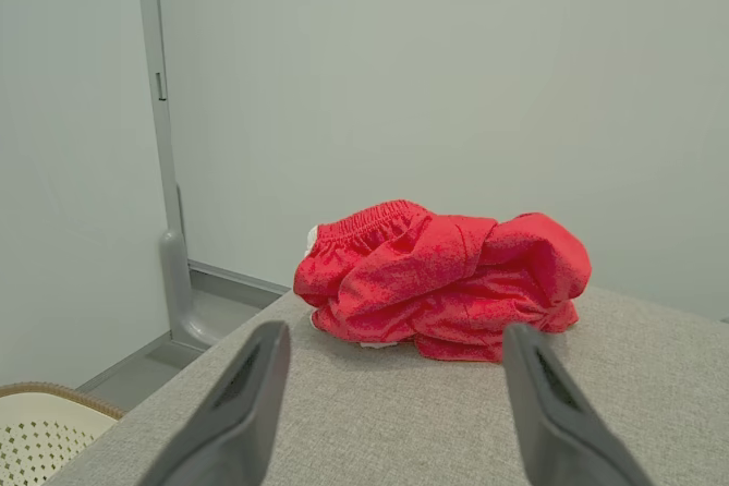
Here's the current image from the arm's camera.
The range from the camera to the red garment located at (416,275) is 32.8 cm.
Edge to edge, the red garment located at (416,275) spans 9.7 cm.
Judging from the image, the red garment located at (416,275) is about 18.6 cm long.
